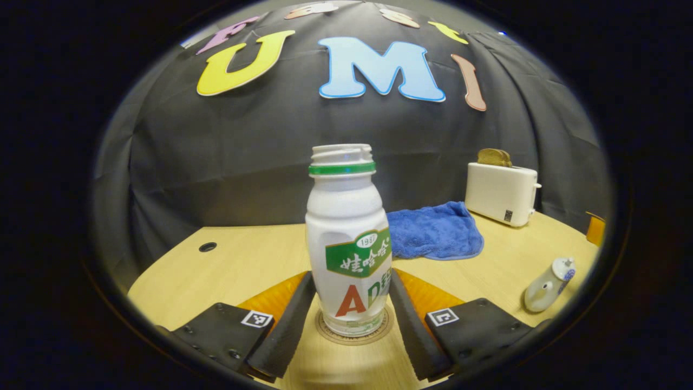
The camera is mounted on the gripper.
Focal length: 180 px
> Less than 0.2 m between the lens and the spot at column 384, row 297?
Yes
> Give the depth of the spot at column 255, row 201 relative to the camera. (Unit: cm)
Its depth is about 45.8 cm.
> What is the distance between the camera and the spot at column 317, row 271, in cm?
9.8 cm from the camera.
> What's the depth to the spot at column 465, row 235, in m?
0.297 m or so.
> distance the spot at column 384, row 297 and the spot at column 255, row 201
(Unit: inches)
Roughly 18.2 in in a straight line.
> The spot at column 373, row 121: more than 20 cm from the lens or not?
Yes
